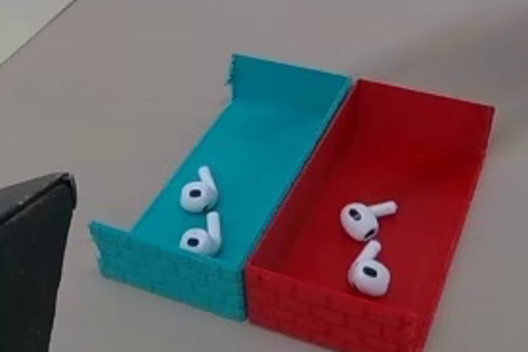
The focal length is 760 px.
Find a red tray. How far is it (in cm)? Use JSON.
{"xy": [410, 148], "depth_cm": 38.2}
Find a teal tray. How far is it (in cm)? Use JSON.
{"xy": [261, 140], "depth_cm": 39.2}
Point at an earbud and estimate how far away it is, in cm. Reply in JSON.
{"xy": [358, 217], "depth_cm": 34.0}
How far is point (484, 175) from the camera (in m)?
0.365
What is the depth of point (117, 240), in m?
0.310
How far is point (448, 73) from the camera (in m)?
0.431
